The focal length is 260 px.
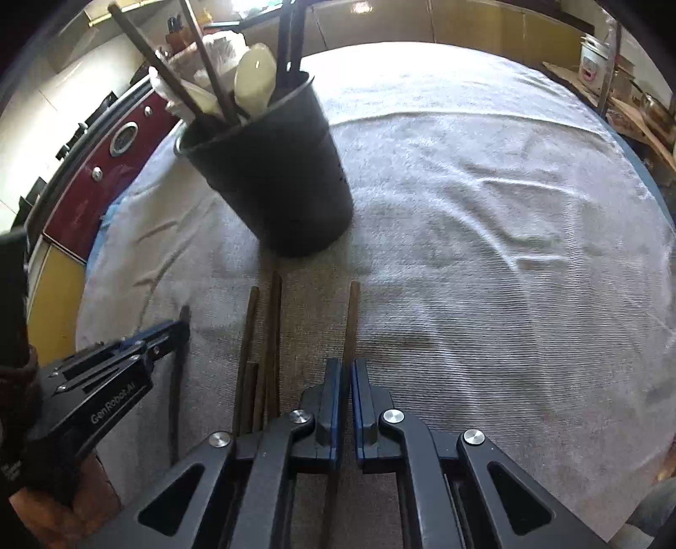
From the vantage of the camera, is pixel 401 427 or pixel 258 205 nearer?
pixel 401 427

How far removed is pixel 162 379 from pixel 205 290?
85mm

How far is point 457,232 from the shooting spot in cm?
15.2

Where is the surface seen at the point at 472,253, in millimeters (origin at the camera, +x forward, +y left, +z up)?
(145, -80, 28)

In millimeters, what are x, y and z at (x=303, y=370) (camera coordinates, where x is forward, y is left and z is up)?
(145, 23, -42)

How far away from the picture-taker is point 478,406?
0.374ft

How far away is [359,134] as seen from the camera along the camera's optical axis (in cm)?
21.3

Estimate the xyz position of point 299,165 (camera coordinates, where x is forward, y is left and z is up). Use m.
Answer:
(0.112, 0.021, 0.064)

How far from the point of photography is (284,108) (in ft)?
0.273

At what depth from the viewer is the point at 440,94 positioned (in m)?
0.219

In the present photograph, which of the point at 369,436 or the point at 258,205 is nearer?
the point at 369,436

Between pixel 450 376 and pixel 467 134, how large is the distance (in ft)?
0.684

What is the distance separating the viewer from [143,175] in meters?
0.353

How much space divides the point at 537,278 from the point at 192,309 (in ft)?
0.815

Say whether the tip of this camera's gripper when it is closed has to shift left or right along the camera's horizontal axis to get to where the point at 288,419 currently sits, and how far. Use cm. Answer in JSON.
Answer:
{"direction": "left", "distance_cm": 1.9}

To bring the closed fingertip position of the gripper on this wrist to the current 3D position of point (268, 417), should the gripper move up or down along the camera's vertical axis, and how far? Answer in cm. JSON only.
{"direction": "down", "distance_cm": 3.4}

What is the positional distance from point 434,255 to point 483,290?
0.121ft

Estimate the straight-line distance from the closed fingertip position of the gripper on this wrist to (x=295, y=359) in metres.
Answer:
0.035

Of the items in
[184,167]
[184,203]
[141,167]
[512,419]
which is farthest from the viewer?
[141,167]

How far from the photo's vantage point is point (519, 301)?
4.98 inches

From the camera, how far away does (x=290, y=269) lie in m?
0.172

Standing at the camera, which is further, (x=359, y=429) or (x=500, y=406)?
(x=500, y=406)

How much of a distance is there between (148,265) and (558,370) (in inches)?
14.49

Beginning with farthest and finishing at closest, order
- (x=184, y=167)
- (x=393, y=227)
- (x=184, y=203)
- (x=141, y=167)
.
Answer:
1. (x=141, y=167)
2. (x=184, y=167)
3. (x=184, y=203)
4. (x=393, y=227)

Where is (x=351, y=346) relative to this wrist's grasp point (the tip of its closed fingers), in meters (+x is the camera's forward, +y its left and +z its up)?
(0.013, -0.004, 0.009)

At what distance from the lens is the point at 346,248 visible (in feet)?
0.550

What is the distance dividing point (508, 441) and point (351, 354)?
102mm
